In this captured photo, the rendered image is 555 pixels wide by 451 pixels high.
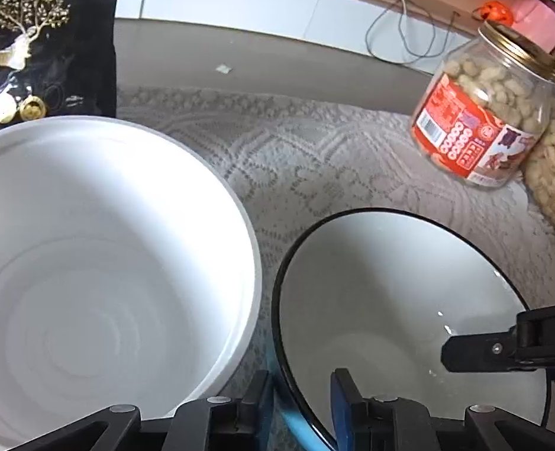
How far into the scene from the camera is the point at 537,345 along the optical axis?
0.14 m

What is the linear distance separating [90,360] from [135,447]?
132 millimetres

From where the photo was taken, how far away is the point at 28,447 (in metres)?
0.07

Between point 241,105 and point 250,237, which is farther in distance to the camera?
point 241,105

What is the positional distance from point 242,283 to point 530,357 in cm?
11.3

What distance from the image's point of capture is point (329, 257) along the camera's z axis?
0.631 feet

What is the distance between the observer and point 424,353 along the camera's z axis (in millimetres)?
209

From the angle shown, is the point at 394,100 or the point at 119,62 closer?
the point at 119,62

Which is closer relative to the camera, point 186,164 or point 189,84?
point 186,164

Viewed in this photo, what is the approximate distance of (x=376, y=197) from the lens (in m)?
0.34

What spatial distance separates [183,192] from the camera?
0.19m

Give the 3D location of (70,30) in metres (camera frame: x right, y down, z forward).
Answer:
(-0.112, -0.108, 0.205)

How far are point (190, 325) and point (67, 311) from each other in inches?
2.66

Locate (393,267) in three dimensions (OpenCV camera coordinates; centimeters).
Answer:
(5.7, 2.0, 21.1)

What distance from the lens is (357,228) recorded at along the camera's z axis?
200 mm

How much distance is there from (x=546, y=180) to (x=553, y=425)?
263mm

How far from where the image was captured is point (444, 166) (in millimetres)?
396
